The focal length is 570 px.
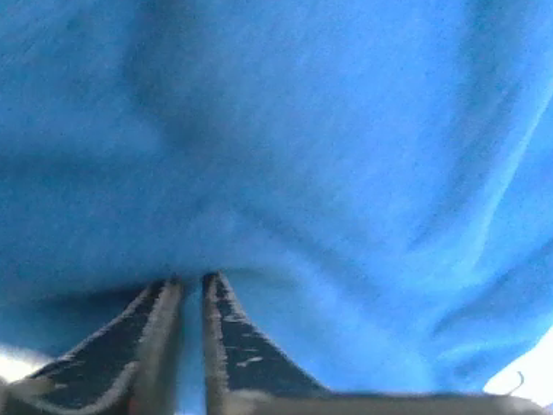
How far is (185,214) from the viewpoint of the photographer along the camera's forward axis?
0.133 meters

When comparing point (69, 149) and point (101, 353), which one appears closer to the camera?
point (101, 353)

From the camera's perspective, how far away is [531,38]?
154mm

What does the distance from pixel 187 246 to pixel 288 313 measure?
0.147 ft

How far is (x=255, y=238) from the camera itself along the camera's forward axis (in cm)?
14.8

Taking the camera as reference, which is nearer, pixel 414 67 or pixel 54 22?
pixel 54 22

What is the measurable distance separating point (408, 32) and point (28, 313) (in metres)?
0.113

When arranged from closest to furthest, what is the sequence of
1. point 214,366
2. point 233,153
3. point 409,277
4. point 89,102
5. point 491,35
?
1. point 214,366
2. point 89,102
3. point 233,153
4. point 491,35
5. point 409,277

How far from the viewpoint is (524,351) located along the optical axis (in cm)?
22.5

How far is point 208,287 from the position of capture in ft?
0.420

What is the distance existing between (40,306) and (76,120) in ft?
0.155

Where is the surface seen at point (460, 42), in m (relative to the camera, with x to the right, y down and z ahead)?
(0.047, -0.042, 0.151)

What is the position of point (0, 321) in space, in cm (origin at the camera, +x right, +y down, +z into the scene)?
(-6.3, 2.6, 12.4)

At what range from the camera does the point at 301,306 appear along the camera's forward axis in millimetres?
169

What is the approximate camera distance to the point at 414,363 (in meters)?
0.209

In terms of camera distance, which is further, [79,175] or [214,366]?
[79,175]

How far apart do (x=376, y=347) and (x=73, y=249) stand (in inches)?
4.44

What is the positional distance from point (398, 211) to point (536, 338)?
0.097 metres

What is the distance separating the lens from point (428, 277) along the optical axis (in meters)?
0.187

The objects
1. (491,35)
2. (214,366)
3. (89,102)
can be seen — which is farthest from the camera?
(491,35)

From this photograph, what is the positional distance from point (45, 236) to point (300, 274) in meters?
0.073

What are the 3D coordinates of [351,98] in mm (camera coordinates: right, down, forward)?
(18, -26, 141)

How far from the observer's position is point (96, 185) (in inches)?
4.66
